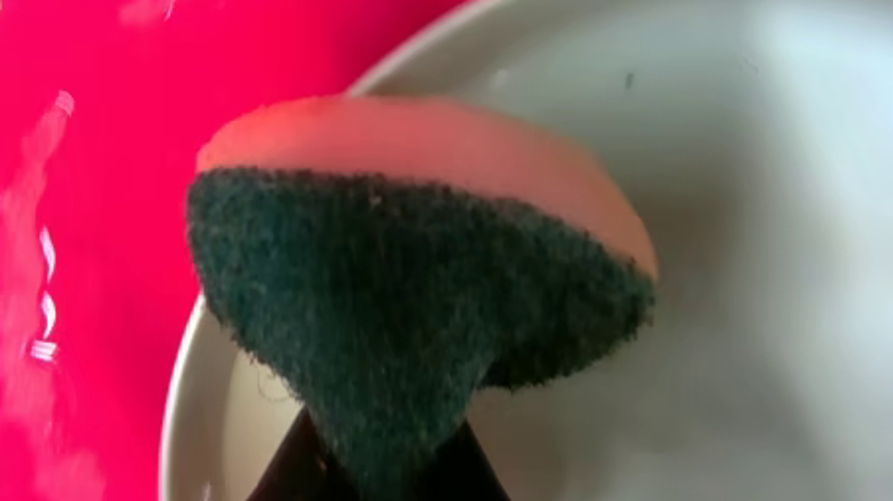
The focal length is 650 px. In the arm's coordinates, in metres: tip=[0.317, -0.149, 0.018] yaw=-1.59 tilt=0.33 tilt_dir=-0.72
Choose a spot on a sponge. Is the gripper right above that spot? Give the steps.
Sponge: at (426, 264)
Going straight down, the gripper lands at: (379, 405)
Offset right in the picture ≈ 0.000 m
Offset up in the picture ≈ 0.029 m
Picture right, in the arm's axes = (cos(yaw), sin(yaw)) = (cos(-1.59), sin(-1.59)) = (-0.019, -1.000)
Picture up, in the arm's axes = (-sin(yaw), cos(yaw)) = (1.000, -0.019)
Move = offset right × picture right + offset up × picture up = 0.000 × (-0.019, -1.000) + 0.029 × (1.000, -0.019) = (0.029, -0.001) m
Target = tip + move = (0.317, -0.149) + (0.029, -0.001) = (0.346, -0.150) m
Length of the move = √(0.029² + (-0.001)²) = 0.029 m
Lined up (within 0.02 m)? 0.029 ≥ 0.02, so no
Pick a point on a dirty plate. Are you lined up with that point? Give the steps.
Dirty plate: at (769, 54)
Going straight down, the gripper lands at: (379, 405)
Offset right in the picture ≈ 0.061 m
Offset up in the picture ≈ 0.052 m
Picture right, in the arm's axes = (cos(yaw), sin(yaw)) = (cos(-1.59), sin(-1.59)) = (-0.019, -1.000)
Picture up, in the arm's axes = (-sin(yaw), cos(yaw)) = (1.000, -0.019)
Move = offset right × picture right + offset up × picture up = 0.061 × (-0.019, -1.000) + 0.052 × (1.000, -0.019) = (0.051, -0.062) m
Target = tip + move = (0.317, -0.149) + (0.051, -0.062) = (0.368, -0.211) m
Length of the move = √(0.051² + (-0.062)²) = 0.080 m
Lined up (within 0.02 m)? 0.080 ≥ 0.02, so no
